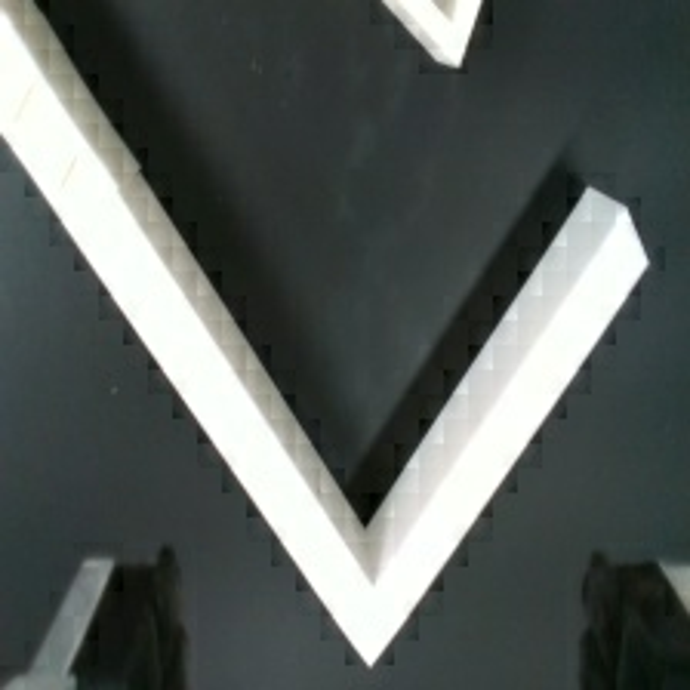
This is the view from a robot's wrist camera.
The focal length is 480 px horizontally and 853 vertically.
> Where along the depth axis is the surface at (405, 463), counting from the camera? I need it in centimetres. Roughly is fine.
26
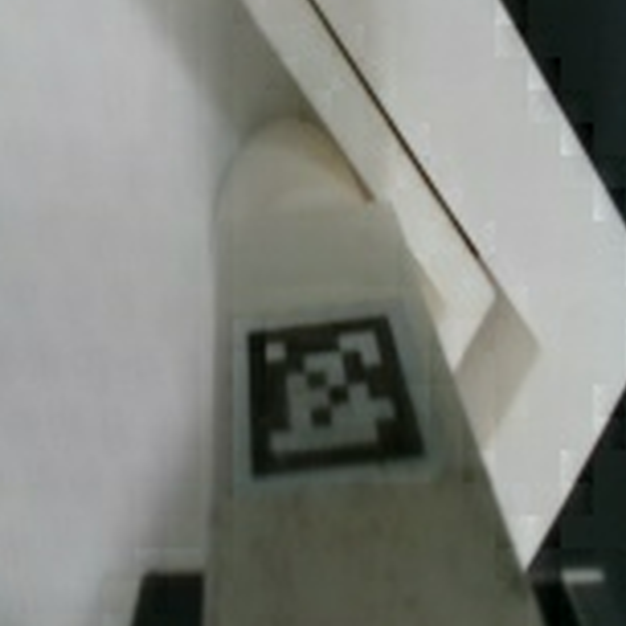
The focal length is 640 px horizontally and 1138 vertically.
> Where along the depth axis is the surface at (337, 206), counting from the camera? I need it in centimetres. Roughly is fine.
12
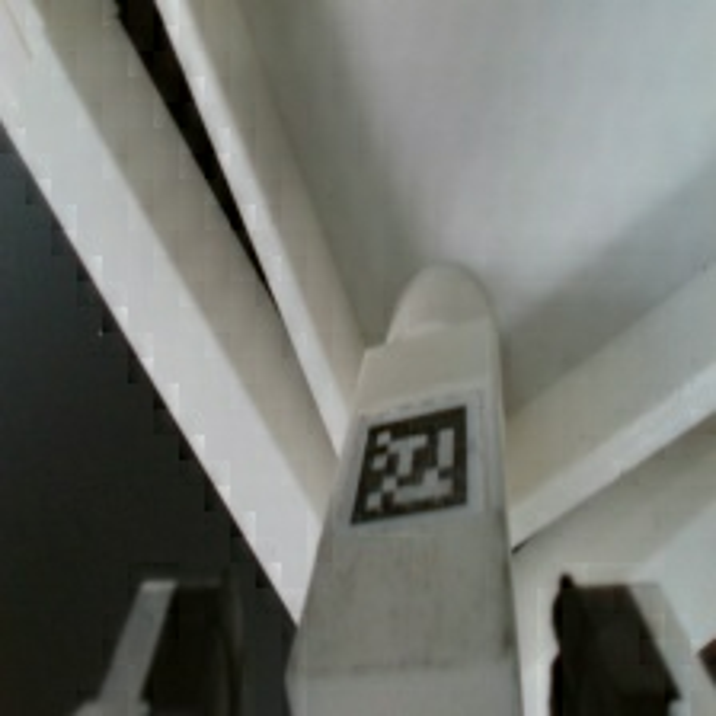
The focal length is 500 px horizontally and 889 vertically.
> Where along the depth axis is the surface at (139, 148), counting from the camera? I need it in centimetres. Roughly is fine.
13
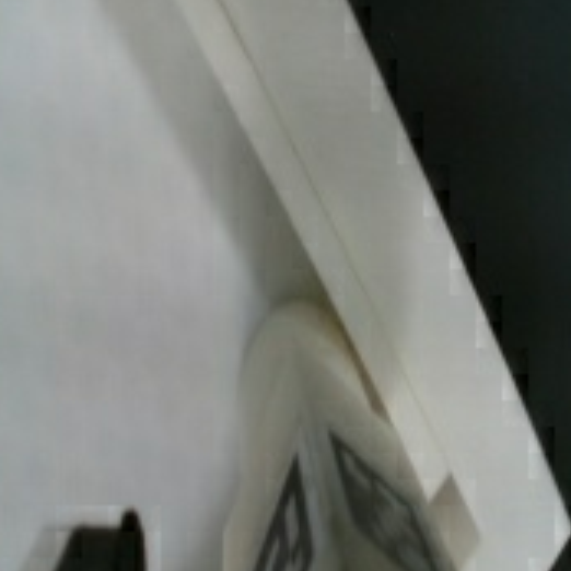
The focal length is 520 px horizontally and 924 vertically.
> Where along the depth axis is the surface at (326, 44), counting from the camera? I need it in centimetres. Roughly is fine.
11
